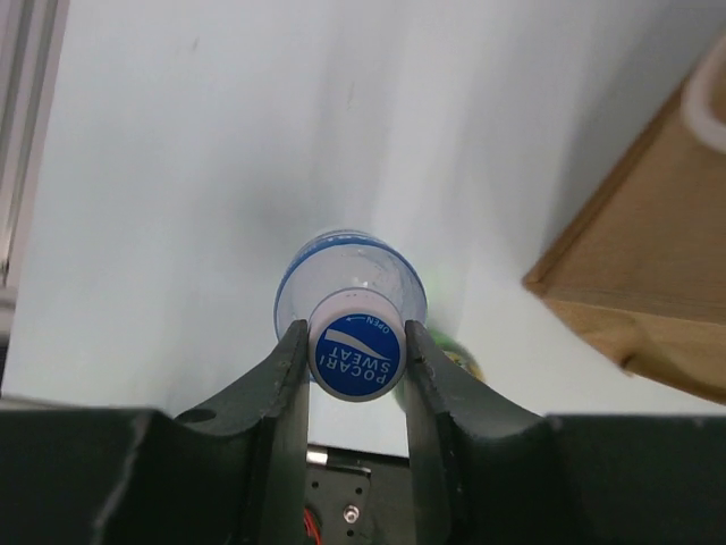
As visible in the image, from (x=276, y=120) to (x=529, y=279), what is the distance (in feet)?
0.882

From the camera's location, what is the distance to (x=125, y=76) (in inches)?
14.50

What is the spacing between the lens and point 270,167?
38.4 cm

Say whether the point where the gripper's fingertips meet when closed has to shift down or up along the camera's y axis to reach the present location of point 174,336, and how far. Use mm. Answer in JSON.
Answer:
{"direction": "down", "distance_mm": 35}

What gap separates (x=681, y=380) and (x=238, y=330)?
372mm

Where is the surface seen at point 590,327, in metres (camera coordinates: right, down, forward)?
(0.203, 0.047, 0.400)

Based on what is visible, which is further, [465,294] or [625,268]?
[465,294]

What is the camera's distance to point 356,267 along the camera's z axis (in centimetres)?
16.7

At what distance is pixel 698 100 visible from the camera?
28.8 centimetres

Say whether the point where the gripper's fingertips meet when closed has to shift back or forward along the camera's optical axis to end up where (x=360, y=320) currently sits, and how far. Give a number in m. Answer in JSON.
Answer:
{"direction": "back", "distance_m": 0.022}

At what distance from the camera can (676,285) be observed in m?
0.261

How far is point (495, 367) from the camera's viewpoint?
41.6 centimetres

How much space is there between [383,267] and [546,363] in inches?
12.27

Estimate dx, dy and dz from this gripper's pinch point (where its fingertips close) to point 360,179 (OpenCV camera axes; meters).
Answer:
(-0.004, -0.103, 0.243)

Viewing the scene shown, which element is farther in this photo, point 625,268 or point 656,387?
point 656,387

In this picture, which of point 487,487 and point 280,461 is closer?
point 487,487

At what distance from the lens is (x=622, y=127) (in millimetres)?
415

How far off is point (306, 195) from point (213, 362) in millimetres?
168

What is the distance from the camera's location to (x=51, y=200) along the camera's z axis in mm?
368

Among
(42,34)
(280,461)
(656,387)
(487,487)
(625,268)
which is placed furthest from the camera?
(656,387)

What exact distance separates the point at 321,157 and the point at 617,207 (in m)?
0.251

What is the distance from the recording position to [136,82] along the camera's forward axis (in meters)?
0.369

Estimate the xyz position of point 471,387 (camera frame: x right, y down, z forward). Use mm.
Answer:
(21, 22, 88)

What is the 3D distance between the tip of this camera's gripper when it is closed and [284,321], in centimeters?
3.9

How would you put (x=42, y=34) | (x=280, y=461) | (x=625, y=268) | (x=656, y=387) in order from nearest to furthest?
(x=280, y=461) → (x=625, y=268) → (x=42, y=34) → (x=656, y=387)

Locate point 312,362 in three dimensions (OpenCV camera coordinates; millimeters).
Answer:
(-15, 25, 126)

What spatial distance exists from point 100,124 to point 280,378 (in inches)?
14.70
